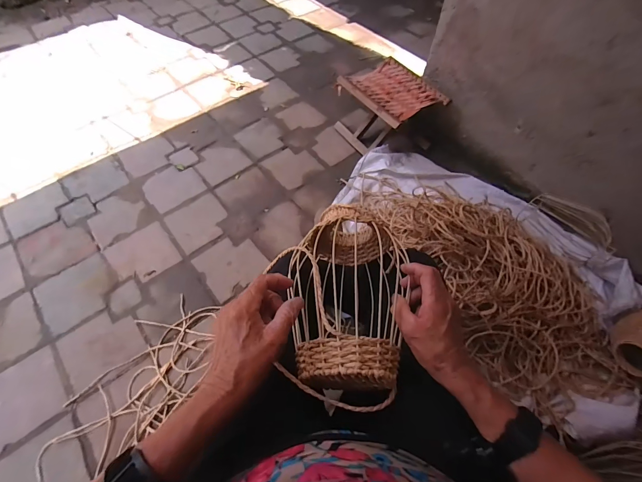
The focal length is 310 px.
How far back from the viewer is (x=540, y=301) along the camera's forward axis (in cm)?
87.8

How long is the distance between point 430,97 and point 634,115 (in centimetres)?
54.7

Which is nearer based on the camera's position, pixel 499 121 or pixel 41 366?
pixel 41 366

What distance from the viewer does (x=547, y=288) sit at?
901mm

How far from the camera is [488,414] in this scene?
0.32 m

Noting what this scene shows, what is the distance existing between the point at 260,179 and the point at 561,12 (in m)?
0.98

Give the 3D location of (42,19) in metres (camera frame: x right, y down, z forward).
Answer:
(-1.654, -1.316, 1.853)

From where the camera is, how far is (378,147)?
3.978ft

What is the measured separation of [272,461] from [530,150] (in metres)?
1.16

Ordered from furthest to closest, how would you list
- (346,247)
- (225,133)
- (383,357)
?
(225,133), (346,247), (383,357)

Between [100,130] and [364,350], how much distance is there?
1477mm

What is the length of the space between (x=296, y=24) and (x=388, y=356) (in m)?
2.03

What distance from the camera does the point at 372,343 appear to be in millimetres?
347

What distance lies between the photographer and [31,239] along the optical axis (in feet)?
3.38

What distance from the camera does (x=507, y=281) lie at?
0.88 meters

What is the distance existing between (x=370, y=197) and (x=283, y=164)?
0.37 m

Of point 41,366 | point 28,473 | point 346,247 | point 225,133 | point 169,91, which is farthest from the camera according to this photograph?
point 169,91

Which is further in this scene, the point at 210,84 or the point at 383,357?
the point at 210,84

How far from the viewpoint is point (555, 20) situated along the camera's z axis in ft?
2.62

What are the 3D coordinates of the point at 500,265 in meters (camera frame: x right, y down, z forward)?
(0.531, 0.072, 0.921)

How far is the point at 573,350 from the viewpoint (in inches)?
34.43

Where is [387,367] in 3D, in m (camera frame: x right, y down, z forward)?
(0.074, 0.141, 0.346)
